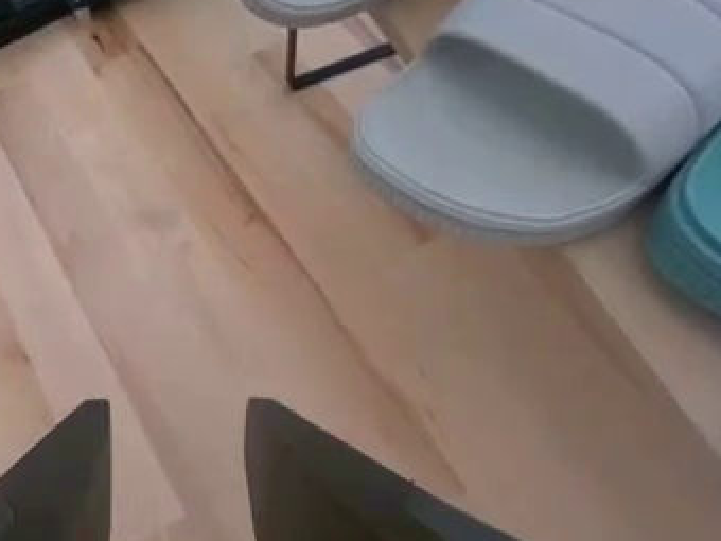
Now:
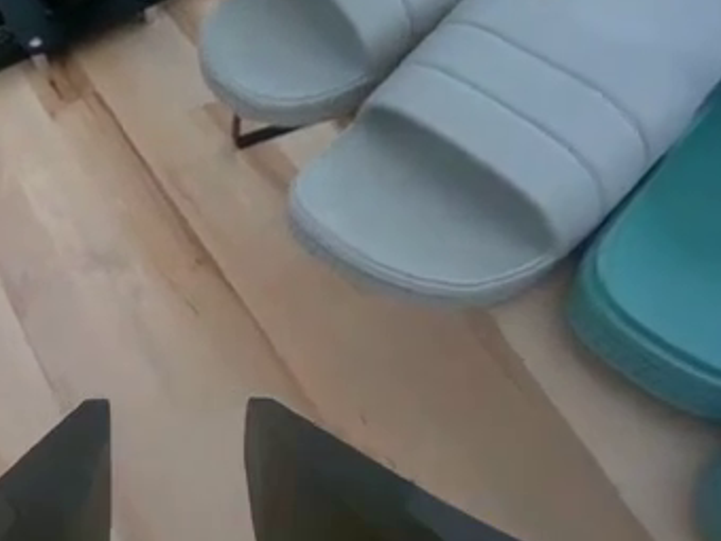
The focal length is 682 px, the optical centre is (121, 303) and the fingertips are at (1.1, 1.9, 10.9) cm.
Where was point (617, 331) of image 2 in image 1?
[707, 262]
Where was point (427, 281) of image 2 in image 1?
[505, 217]
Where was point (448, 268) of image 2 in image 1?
[527, 203]
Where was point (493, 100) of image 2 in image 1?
[577, 20]
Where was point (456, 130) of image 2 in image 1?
[536, 55]
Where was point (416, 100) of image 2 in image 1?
[492, 26]
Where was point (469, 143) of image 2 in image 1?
[550, 68]
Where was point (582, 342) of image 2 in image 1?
[664, 277]
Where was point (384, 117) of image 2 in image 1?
[455, 47]
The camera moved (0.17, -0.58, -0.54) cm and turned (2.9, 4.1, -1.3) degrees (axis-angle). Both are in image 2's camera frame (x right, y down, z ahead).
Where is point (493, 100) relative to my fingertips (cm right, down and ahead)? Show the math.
In image 1: (577, 20)
Lens distortion: small
Corrected for the turn = (577, 20) rotated by (-2.9, -4.1, 1.3) degrees = (507, 80)
Disparity in y = 80 − 100 = -20 px
Pixels from centre = 80 − 303 = -223 px
Depth = (focal length × move down − pixels from centre × move ahead) ÷ disparity = (682 × (-0.58) − (-223) × (-0.54)) ÷ (-20) = (-395.56 − 120.42) ÷ (-20) = -515.98 ÷ (-20) = 25.8 cm
Right of the camera = (x − centre x) × depth ÷ focal length = (493 − 121) × 25.8 ÷ 682 = 14.1 cm
Down from the camera = (y − centre y) × depth ÷ focal length = (100 − 303) × 25.8 ÷ 682 = -7.7 cm
From the fingertips = (right, down, depth) − fingertips = (14.1, -7.7, 25.8) − (1.1, 1.9, 10.9) = (13.0, -9.6, 14.9) cm
Would the fingertips close on that exact spot? no
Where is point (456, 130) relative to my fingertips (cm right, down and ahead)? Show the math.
In image 1: (536, 55)
Lens distortion: small
Corrected for the turn = (536, 55) rotated by (-2.9, -4.1, 1.3) degrees = (471, 111)
Disparity in y = 111 − 130 = -19 px
Pixels from centre = 111 − 303 = -192 px
Depth = (focal length × move down − pixels from centre × move ahead) ÷ disparity = (682 × (-0.58) − (-192) × (-0.54)) ÷ (-19) = (-395.56 − 103.68) ÷ (-19) = -499.24 ÷ (-19) = 26.3 cm
Right of the camera ≈ 13.1 cm
Down from the camera ≈ -6.7 cm
From the fingertips = (right, down, depth) − fingertips = (13.1, -6.7, 26.3) − (1.1, 1.9, 10.9) = (12.0, -8.6, 15.4) cm
Would the fingertips close on that exact spot? no
